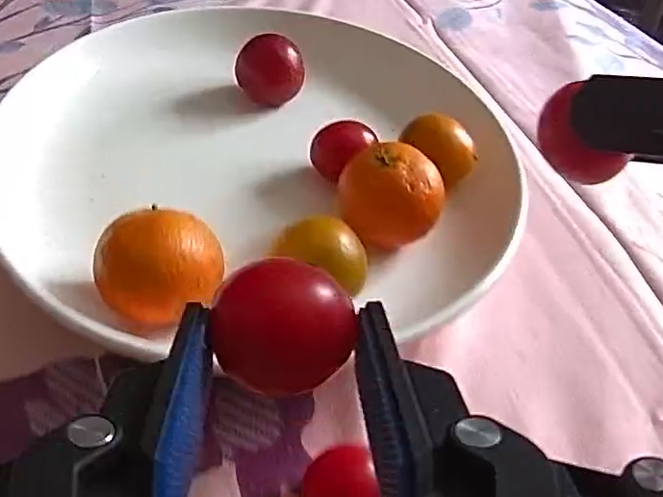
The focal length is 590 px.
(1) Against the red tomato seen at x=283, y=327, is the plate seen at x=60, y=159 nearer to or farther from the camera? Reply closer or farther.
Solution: Farther.
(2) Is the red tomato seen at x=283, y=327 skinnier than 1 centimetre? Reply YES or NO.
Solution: NO.
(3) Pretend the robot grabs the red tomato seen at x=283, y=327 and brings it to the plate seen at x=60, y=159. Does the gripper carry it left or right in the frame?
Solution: Left.
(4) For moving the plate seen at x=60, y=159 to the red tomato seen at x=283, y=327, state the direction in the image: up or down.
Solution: Down.
